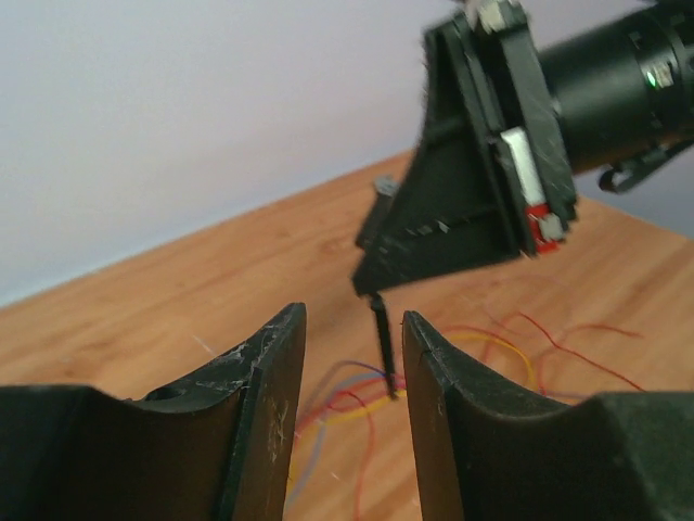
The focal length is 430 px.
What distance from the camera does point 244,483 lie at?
7.3 centimetres

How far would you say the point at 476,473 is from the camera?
5.9 centimetres

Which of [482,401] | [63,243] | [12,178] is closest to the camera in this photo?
[482,401]

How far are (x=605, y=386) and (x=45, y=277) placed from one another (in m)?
0.636

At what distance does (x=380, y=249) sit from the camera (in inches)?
8.06

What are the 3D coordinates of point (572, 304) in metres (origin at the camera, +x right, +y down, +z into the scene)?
(0.239, 0.044, 0.460)

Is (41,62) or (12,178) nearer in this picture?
(41,62)

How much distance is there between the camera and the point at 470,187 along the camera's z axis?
0.186 meters

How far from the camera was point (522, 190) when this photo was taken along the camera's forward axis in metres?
0.165

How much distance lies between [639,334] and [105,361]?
535 millimetres

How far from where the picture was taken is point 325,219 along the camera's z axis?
0.608 metres

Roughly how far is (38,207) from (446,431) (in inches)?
22.36

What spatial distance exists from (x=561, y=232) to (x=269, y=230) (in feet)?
1.551

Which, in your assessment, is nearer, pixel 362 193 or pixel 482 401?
pixel 482 401

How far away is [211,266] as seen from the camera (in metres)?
0.532

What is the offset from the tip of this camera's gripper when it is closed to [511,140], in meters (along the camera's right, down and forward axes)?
(0.061, -0.066, 0.013)

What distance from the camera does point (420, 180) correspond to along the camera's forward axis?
0.192 meters

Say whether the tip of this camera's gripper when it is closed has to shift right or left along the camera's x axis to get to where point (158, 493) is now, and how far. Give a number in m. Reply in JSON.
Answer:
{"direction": "left", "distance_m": 0.022}

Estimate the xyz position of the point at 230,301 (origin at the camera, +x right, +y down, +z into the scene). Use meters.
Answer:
(-0.140, 0.042, 0.481)

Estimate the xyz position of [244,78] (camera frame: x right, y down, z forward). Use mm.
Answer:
(-146, -248, 564)

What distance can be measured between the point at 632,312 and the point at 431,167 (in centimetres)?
38.1

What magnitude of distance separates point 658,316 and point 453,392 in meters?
0.473

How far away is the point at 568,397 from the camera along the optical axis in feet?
1.211

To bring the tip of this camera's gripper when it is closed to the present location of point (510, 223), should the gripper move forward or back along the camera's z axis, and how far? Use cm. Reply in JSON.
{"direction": "forward", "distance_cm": 2.6}

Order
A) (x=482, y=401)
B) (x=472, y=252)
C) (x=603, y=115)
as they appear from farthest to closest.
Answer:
1. (x=472, y=252)
2. (x=603, y=115)
3. (x=482, y=401)

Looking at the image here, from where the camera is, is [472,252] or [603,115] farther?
[472,252]

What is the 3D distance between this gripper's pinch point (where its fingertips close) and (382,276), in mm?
61
